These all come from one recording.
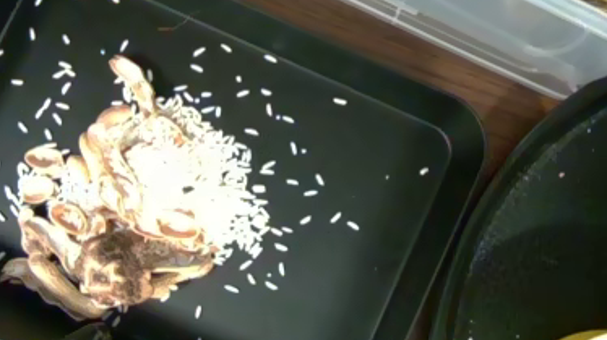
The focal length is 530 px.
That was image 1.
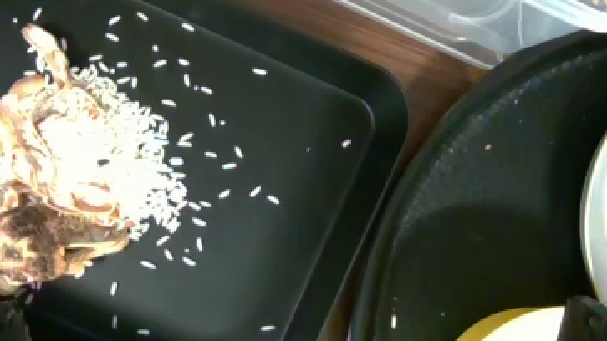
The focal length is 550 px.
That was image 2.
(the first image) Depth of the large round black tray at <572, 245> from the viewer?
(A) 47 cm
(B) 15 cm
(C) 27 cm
(C) 27 cm
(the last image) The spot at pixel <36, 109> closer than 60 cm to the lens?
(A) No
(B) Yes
(B) Yes
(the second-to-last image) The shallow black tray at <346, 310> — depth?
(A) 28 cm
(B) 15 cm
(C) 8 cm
(A) 28 cm
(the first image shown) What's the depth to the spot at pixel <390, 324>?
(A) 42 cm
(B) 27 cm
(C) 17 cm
(B) 27 cm
